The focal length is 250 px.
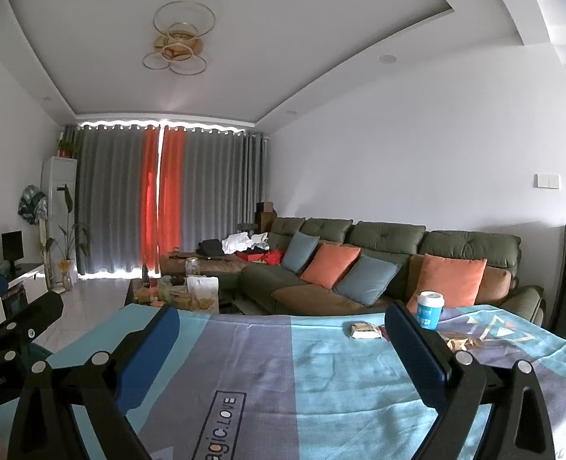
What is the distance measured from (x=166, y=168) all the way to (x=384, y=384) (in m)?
3.946

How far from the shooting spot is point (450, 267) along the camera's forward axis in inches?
45.75

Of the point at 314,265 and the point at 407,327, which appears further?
the point at 314,265

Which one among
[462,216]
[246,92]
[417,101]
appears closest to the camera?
[462,216]

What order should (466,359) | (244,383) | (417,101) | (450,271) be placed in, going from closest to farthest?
(466,359) → (244,383) → (450,271) → (417,101)

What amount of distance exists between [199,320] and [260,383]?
0.231m

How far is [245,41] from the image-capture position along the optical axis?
5.680ft

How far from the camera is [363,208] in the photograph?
237.5 cm

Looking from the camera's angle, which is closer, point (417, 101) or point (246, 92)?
point (417, 101)

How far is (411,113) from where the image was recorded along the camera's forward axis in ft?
6.005

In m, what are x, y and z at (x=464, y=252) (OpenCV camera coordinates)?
(1.092, 0.131, 1.240)

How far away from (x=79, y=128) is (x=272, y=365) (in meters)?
4.363

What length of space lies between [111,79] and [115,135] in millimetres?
1355

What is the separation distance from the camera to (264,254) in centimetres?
290.2

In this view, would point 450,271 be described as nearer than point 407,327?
No

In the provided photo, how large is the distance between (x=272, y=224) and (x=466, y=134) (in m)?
2.683

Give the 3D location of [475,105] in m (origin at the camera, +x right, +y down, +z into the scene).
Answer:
(1.413, -0.926, 1.294)

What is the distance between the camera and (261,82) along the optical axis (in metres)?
2.535

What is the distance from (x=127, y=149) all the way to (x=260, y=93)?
2177 millimetres

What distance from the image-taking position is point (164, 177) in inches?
138.91

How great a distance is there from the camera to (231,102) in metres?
3.061

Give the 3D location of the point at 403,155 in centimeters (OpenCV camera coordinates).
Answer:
(103.8, -64.9, 194.5)

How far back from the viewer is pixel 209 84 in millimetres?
2495
